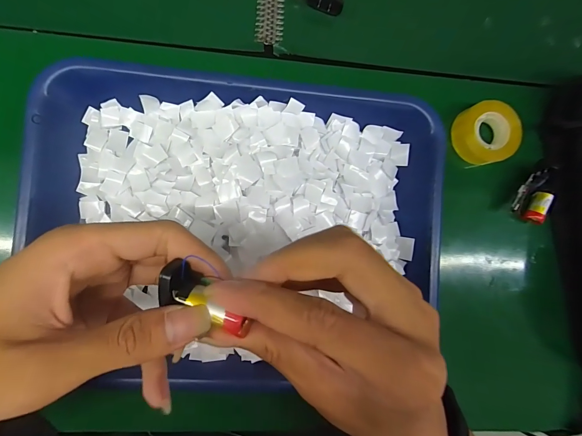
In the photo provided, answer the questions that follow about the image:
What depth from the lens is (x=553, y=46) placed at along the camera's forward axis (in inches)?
12.55

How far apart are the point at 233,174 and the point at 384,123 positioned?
0.477ft

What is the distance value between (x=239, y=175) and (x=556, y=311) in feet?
1.147

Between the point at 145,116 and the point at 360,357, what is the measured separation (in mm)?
245

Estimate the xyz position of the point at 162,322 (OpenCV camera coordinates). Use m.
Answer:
(-0.054, 0.044, 0.124)

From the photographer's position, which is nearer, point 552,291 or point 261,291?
point 261,291

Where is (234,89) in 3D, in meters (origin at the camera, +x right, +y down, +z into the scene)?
(-0.046, -0.105, 0.241)

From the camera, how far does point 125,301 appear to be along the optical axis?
165 millimetres

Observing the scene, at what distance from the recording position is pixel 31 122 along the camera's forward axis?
214mm

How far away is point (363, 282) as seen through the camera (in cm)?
12.4

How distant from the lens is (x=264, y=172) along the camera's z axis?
24.8 cm

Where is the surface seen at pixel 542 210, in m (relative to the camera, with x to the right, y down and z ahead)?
(0.238, -0.008, 0.304)

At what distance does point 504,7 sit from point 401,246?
269 mm

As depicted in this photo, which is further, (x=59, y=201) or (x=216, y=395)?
(x=216, y=395)

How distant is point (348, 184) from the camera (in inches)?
10.66

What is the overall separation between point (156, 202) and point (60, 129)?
0.094 m

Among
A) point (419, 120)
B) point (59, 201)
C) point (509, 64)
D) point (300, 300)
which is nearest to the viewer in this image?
point (300, 300)

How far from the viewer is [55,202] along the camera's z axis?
0.232 meters

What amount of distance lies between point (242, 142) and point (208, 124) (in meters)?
0.032

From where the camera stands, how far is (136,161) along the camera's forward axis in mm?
252

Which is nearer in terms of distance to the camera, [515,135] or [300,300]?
[300,300]

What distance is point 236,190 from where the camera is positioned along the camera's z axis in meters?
0.247

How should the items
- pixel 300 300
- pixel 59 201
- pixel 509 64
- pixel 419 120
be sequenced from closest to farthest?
pixel 300 300, pixel 59 201, pixel 419 120, pixel 509 64
